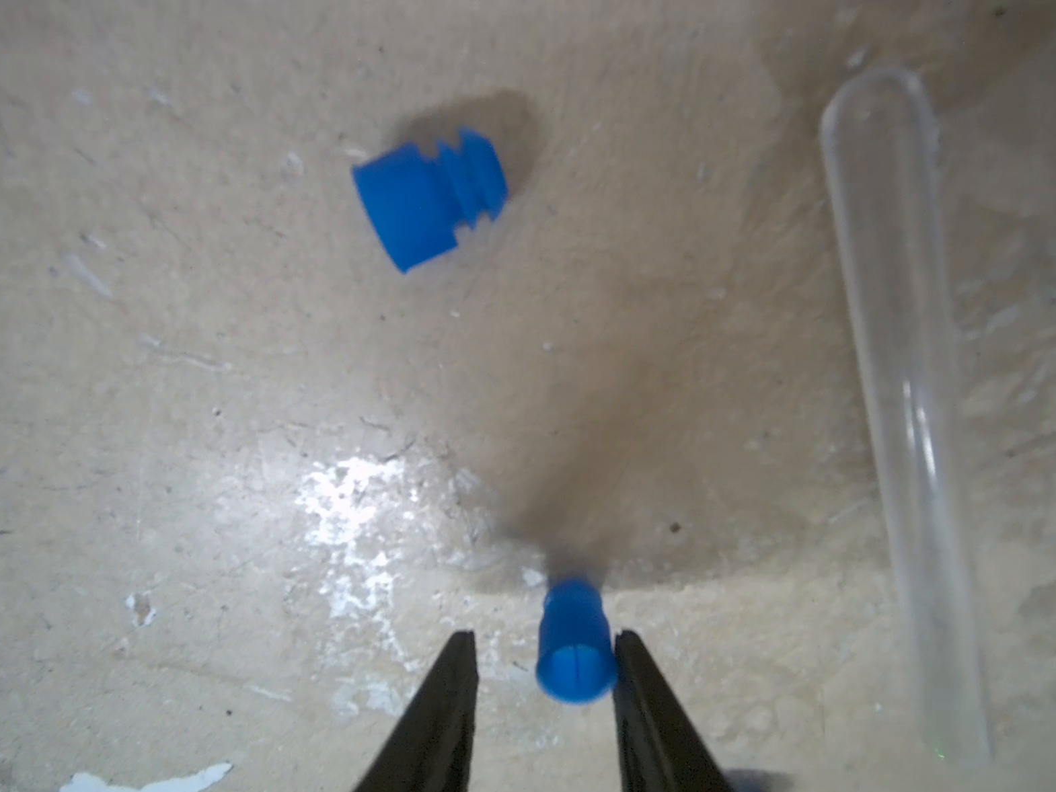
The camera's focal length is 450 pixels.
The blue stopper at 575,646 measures 15 mm across.
